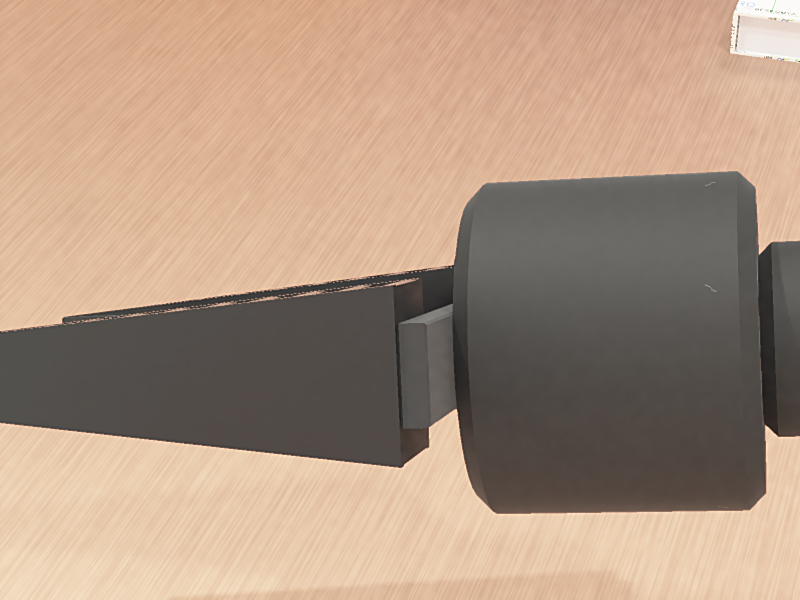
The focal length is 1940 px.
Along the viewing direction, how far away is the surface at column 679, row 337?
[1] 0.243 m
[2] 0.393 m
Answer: 2
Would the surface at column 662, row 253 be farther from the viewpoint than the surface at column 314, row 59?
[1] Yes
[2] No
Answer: 2
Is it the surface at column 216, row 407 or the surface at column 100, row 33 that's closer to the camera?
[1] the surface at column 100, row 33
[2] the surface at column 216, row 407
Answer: 2
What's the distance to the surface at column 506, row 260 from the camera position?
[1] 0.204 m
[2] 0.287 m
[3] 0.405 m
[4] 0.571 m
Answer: 3
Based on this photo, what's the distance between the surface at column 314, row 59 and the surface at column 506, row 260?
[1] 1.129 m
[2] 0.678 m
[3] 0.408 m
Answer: 3
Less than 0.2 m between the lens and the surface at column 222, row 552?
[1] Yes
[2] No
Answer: 2
